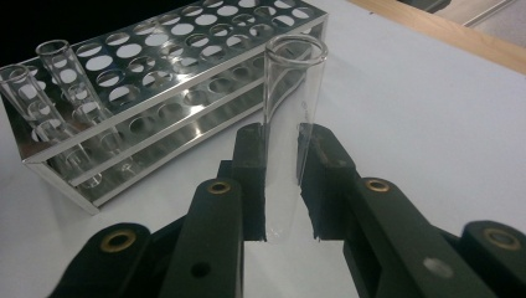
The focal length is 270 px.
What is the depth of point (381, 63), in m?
0.306
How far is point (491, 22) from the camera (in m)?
1.657
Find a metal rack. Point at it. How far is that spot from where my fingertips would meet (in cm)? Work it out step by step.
Where the fingertips would meet: pixel (284, 164), depth ~ 11.2 cm
Metal rack: pixel (174, 67), depth ~ 19.1 cm
Ahead = object depth - fingertip depth = 19.1 - 11.2 = 7.9 cm
Right of the fingertips ~ -7.1 cm
Down from the fingertips ~ -6.4 cm
Total distance = sqrt(ahead**2 + right**2 + down**2) = sqrt(7.9**2 + (-7.1)**2 + (-6.4)**2) = 12.4 cm
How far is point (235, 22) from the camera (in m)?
0.225
